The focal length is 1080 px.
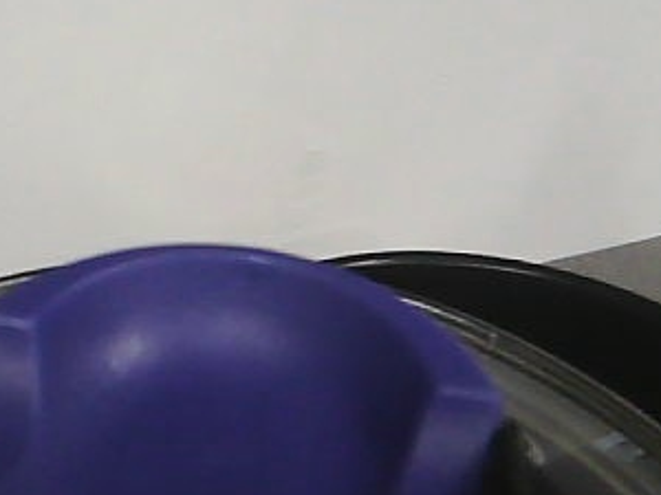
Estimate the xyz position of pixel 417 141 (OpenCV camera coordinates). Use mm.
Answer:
(46, -57, 588)

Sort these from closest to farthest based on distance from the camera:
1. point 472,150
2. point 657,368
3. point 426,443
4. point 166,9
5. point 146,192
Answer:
point 426,443 → point 657,368 → point 166,9 → point 146,192 → point 472,150

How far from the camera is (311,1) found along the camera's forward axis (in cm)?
52.0

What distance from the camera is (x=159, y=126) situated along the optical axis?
50.6 centimetres

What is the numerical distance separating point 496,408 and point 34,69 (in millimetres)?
390

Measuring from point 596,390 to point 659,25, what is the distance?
49.9 cm

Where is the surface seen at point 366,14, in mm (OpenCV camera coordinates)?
(18, -116, 538)

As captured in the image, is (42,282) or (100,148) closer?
(42,282)

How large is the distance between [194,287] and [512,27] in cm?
49.5

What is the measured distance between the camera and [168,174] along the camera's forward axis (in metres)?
0.52

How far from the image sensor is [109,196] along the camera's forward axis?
1.669 ft

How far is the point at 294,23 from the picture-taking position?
20.46 inches

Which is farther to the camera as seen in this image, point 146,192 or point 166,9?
point 146,192

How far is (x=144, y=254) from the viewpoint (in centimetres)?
12.1

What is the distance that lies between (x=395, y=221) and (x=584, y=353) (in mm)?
242

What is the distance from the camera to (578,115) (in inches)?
25.18

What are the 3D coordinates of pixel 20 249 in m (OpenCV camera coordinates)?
(-0.145, 0.001, 0.497)

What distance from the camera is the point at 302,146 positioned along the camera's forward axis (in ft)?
1.81

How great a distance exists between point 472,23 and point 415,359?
48.1cm

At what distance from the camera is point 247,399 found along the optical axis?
11.8 cm

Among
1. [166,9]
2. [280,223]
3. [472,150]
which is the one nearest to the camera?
[166,9]

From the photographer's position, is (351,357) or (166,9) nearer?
(351,357)
